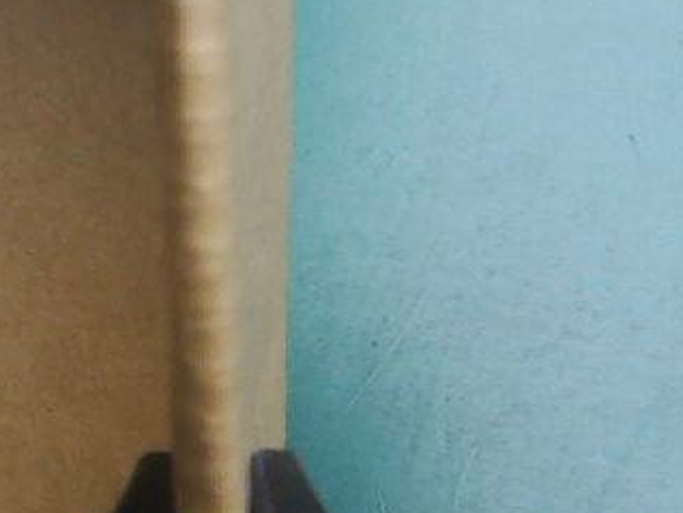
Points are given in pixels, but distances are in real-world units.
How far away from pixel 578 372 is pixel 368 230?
8.7 cm

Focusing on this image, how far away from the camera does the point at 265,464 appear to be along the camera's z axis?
0.369 feet

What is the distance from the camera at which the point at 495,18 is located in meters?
0.416

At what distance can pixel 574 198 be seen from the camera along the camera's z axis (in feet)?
1.282

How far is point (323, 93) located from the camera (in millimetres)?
413

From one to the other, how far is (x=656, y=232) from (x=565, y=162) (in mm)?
39

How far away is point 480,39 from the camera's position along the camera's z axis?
41.3 cm

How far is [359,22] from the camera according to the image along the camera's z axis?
420mm

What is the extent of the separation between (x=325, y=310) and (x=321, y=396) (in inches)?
1.24

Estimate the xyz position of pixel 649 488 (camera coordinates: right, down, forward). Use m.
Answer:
(0.097, 0.074, 0.358)

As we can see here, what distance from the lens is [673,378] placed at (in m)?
0.368

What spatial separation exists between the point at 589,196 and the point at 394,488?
4.89 inches

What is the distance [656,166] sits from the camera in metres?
0.392

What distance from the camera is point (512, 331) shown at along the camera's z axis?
0.377 m

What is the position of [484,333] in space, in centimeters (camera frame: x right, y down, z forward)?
(4.9, 2.7, 37.8)

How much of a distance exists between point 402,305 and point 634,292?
0.077 meters

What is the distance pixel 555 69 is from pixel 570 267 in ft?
0.252

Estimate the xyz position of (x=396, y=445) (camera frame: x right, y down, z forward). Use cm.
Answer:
(1.8, 6.5, 36.8)
